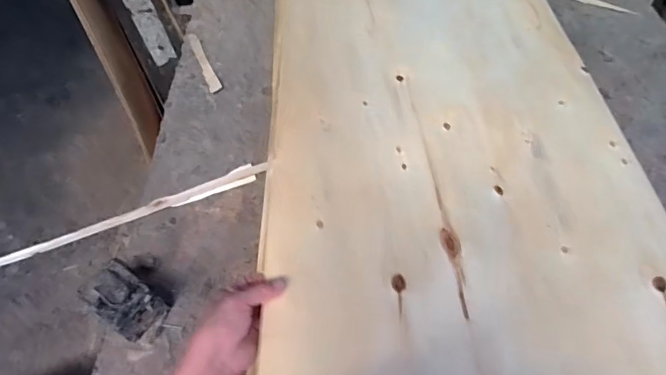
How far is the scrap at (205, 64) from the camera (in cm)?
102.1
